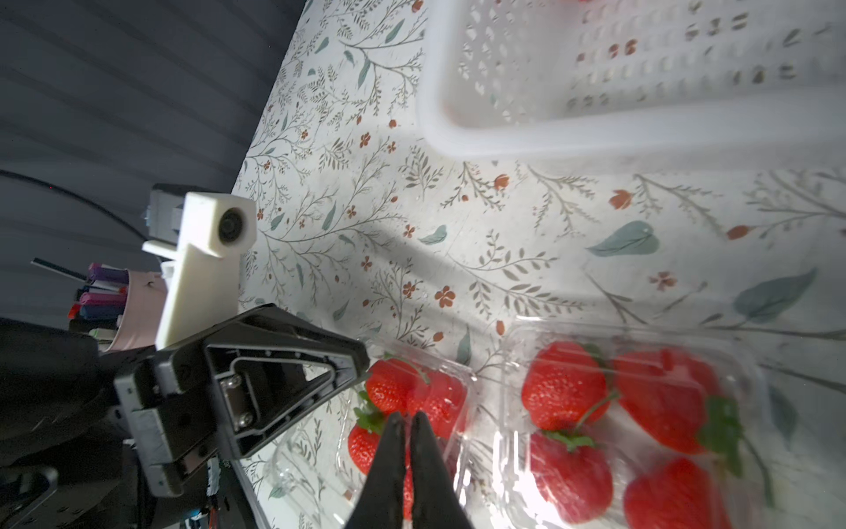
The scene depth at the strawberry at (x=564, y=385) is 146 mm.
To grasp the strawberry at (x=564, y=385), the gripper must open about 41 mm.
